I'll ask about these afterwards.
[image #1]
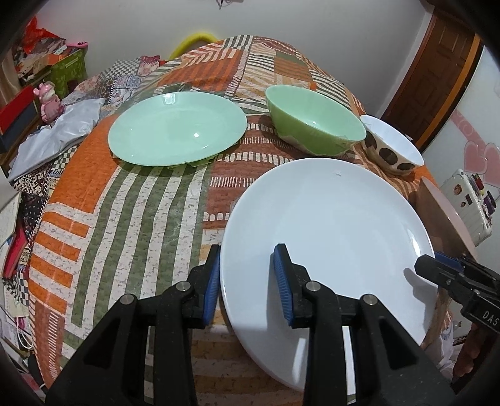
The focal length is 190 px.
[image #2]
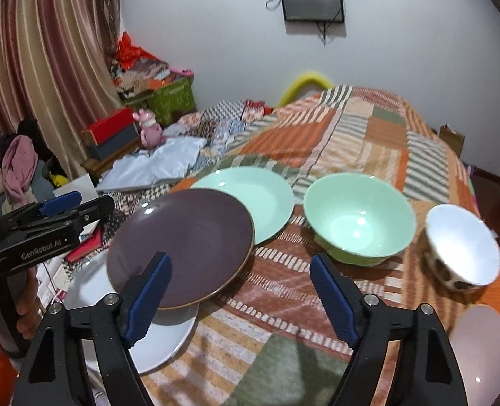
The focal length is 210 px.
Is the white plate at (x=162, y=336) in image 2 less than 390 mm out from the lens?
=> Yes.
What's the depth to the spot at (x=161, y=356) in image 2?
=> 151 mm.
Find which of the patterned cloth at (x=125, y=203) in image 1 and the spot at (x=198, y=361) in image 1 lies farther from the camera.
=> The patterned cloth at (x=125, y=203) in image 1.
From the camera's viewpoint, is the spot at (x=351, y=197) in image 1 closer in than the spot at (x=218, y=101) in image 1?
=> Yes.
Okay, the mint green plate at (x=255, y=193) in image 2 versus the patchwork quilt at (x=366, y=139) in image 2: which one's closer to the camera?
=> The mint green plate.
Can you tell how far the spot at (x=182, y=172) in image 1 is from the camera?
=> 177 mm.
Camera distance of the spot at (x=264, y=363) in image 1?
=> 71 mm.
